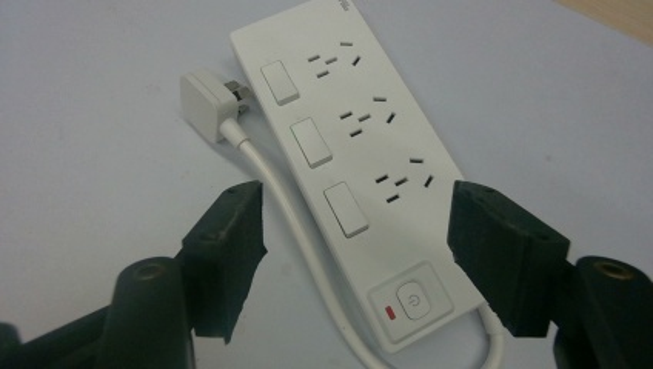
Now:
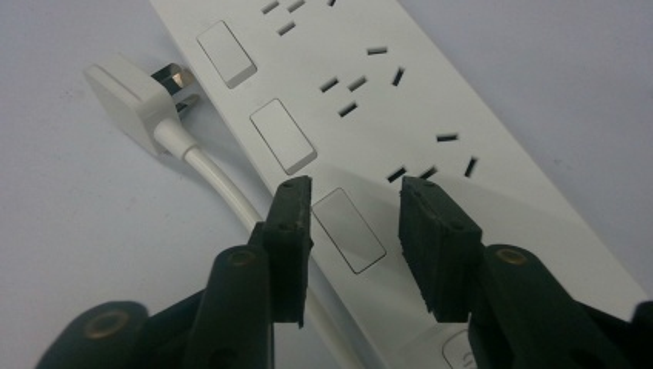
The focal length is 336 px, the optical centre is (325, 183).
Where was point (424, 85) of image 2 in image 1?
[406, 126]
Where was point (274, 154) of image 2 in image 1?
[304, 153]
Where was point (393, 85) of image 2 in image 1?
[387, 122]
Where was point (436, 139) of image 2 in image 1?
[409, 160]
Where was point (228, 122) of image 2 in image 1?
[275, 127]
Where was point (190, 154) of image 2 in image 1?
[243, 144]
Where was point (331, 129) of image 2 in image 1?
[344, 144]
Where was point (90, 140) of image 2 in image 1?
[160, 124]
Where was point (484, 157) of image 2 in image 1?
[437, 176]
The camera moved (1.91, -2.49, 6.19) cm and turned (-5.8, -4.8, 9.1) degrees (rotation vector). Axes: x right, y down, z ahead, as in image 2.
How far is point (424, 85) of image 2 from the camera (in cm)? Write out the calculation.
In image 1: (406, 126)
Lens distortion: small
Corrected for the turn = (406, 126) rotated by (5.8, 4.8, -9.1) degrees = (425, 73)
Shift in y = 73 - 85 = -12 px
Pixels from centre = 73 - 183 = -110 px
Depth = (focal length * move down - pixels from centre * move ahead) / shift = (336 * (-2.49) - (-110) * 6.19) / (-12) = (-836.64 - (-680.9)) / (-12) = -155.74 / (-12) = 13.0 cm
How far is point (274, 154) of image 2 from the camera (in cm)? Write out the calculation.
In image 1: (304, 153)
Lens distortion: small
Corrected for the turn = (304, 153) rotated by (5.8, 4.8, -9.1) degrees = (325, 120)
Shift in x = 325 - 274 = 51 px
Pixels from centre = 325 - 325 = 0 px
Depth = (focal length * move right - pixels from centre * move ahead) / shift = (336 * 1.91 - 0 * 6.19) / 51 = (641.76 - 0) / 51 = 641.76 / 51 = 12.6 cm
